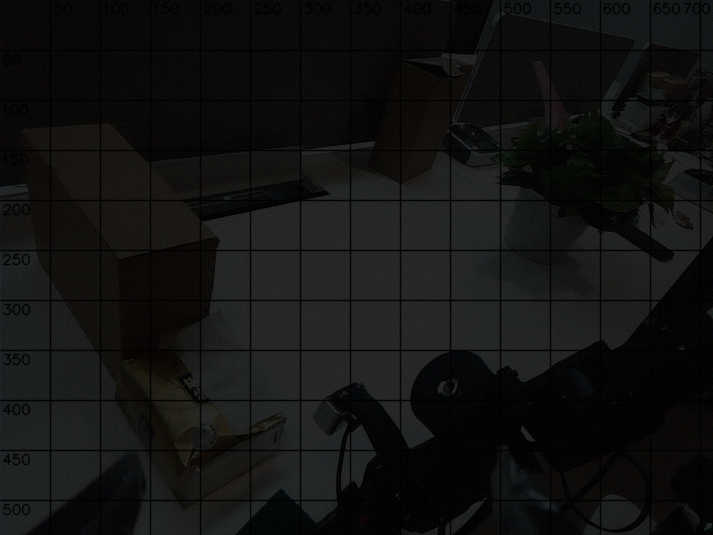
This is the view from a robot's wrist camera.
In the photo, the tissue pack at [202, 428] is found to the left of the gripper.
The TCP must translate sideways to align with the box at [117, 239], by two hundred four millimetres to the left.
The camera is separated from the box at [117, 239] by four hundred twenty-nine millimetres.
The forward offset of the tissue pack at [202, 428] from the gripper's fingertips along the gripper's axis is two hundred forty-nine millimetres.
